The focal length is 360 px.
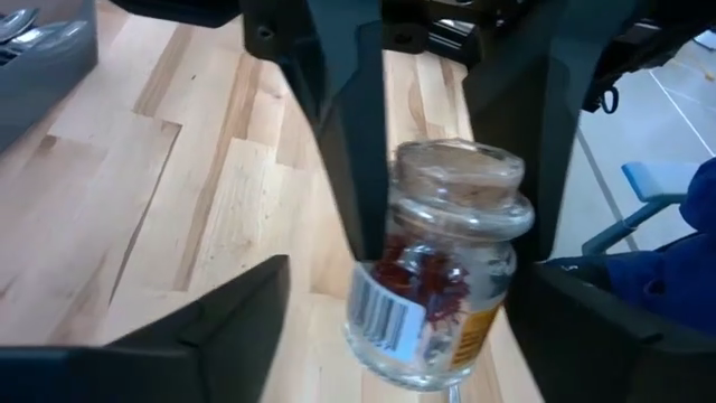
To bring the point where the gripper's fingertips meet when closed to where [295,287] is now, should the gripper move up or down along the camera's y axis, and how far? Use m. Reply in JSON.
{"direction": "down", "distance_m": 0.046}

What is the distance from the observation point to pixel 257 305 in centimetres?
8.2

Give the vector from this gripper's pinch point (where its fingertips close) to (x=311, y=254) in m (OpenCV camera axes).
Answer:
(-0.052, 0.023, 0.196)

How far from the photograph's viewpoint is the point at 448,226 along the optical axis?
7.6cm

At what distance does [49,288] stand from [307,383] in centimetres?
17.6

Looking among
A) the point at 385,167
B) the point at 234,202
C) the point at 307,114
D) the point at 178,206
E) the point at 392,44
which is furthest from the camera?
the point at 234,202

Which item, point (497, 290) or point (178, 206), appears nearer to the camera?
point (497, 290)

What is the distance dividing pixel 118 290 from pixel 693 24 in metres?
0.320

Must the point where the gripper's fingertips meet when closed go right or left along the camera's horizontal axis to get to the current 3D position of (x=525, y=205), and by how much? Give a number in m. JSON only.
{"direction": "right", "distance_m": 0.027}

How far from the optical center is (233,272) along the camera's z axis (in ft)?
0.899

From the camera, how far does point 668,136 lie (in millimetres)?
2653

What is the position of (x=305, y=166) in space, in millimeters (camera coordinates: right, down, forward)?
(-54, -38, 358)

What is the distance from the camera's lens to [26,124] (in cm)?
27.2

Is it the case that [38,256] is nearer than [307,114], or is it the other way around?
[307,114]

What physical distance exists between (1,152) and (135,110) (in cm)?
9.7

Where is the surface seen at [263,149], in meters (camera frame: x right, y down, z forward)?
(-0.094, -0.054, 0.350)

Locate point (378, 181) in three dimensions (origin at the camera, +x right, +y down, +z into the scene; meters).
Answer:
(0.004, -0.005, 0.079)

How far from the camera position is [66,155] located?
0.276 m

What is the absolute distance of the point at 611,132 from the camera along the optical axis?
2.510 m

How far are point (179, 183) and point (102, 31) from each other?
0.646 ft

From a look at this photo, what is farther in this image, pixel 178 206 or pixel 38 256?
pixel 178 206

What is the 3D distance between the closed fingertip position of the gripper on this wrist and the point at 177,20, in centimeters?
10.2

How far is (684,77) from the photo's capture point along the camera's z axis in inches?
119.53

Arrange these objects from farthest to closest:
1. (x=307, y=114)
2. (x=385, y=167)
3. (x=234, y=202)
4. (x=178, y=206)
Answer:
(x=234, y=202) > (x=178, y=206) > (x=307, y=114) > (x=385, y=167)

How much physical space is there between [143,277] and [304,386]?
135 mm

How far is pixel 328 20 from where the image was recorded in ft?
0.250

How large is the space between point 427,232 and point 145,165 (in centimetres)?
29.3
